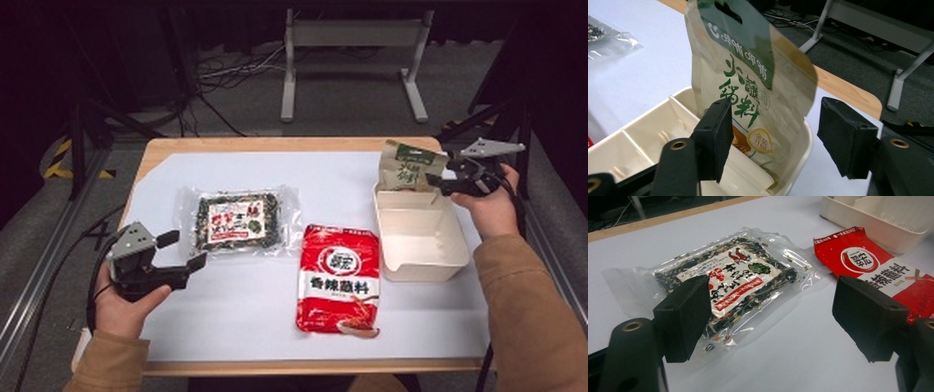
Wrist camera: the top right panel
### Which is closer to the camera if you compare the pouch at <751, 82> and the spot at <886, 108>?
pouch at <751, 82>

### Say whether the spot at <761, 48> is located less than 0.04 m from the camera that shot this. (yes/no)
No.

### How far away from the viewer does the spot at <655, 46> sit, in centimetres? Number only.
30.8

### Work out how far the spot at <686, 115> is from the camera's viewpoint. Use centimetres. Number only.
17.2

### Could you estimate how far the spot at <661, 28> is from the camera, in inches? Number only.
13.6

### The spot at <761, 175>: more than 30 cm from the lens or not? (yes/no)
No.

